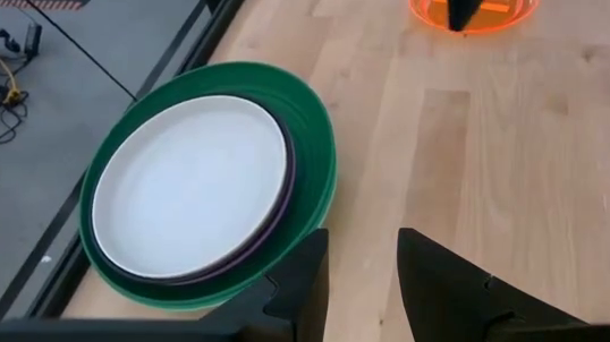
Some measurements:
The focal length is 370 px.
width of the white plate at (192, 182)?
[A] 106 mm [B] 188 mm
B
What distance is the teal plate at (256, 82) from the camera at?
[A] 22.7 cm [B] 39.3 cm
B
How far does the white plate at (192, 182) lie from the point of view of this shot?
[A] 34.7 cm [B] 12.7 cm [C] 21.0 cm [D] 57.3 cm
A
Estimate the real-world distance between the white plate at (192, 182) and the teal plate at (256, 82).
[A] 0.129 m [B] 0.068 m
A
